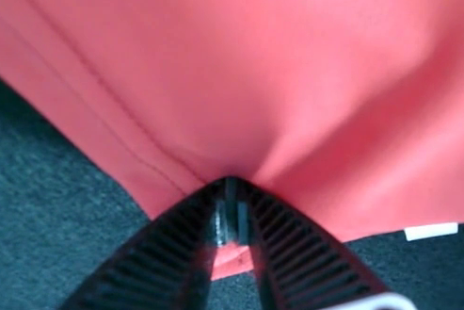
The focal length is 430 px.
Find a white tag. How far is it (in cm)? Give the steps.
Location: (429, 233)
Opposite edges: (405, 234), (457, 227)
Size in the image = √((457 − 405)² + (234 − 227)²) = 52 px
True size ≈ 1.7 cm
Distance from the camera = focal length × true size / size in the image = 430 × 1.7 / 52 = 14.1 cm
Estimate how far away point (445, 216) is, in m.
0.134
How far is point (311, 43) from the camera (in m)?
0.113
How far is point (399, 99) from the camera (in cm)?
11.9
